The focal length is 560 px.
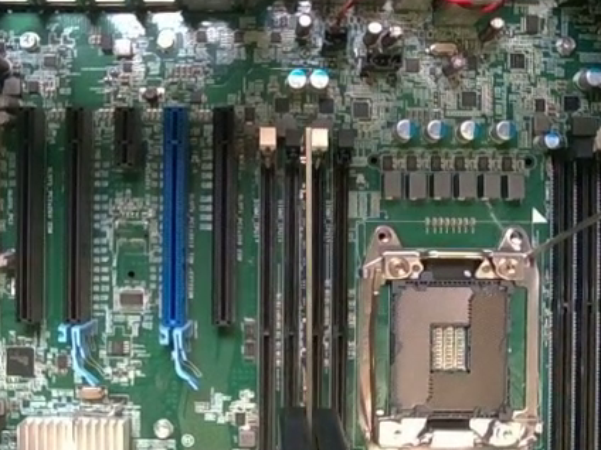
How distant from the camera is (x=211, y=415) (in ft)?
0.774

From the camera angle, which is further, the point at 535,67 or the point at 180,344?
the point at 535,67

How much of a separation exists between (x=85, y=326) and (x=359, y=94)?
150 mm

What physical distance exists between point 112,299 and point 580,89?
0.719 ft

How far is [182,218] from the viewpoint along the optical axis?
22.9cm

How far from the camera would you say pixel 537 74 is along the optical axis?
0.799ft

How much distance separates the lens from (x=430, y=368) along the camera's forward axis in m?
0.240

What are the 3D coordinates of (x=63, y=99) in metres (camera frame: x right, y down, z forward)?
(-0.101, -0.053, 0.231)

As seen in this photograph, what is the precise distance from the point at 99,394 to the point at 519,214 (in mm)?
194

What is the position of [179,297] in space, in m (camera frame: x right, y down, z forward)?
(-0.050, 0.030, 0.228)

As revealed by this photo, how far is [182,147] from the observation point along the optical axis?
227 millimetres

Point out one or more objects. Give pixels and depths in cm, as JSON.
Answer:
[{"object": "processor socket", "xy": [450, 351], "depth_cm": 24.2}]

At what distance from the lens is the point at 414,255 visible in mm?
237

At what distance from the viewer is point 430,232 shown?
9.49 inches

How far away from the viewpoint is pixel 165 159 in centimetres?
22.6

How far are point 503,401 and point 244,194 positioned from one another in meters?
0.141

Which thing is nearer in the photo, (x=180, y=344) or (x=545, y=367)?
(x=180, y=344)
